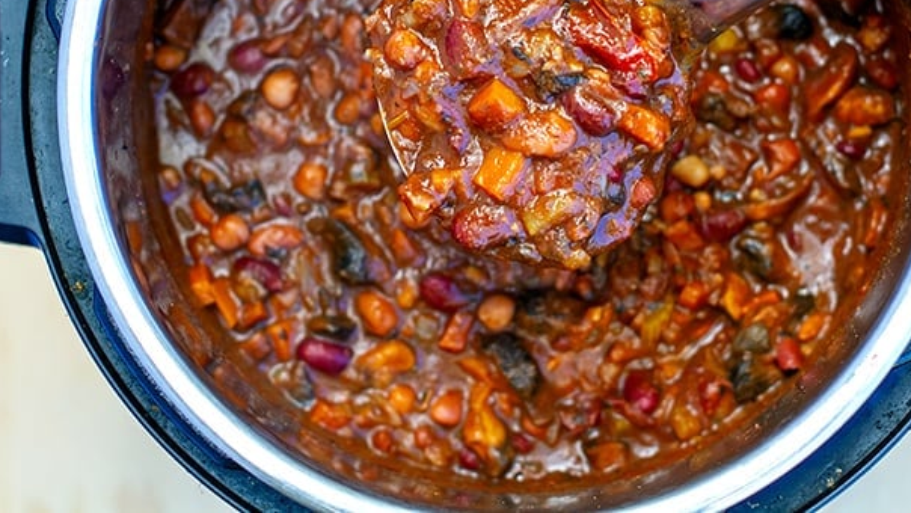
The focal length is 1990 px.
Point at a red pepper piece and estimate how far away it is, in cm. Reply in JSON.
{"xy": [608, 41], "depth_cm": 51.3}
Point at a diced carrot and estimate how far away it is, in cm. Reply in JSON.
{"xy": [542, 135], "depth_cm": 50.9}
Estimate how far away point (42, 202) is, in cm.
53.5
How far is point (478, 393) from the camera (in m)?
0.578
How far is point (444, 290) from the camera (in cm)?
57.6
